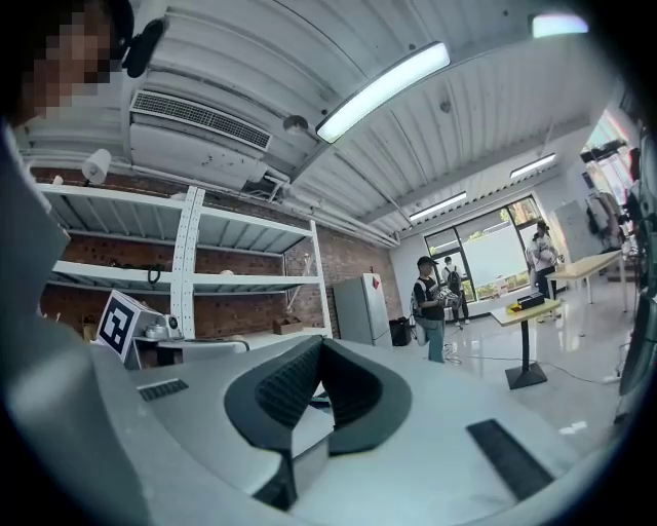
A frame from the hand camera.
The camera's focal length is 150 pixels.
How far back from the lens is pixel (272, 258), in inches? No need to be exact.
Roughly 67in.
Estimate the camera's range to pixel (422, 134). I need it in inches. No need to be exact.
Roughly 54in.
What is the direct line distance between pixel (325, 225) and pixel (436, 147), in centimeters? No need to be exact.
Roughly 206cm.
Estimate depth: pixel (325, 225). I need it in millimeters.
Roughly 2607mm.
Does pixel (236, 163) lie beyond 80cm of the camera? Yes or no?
Yes.
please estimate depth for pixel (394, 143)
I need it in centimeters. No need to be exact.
Roughly 152cm.
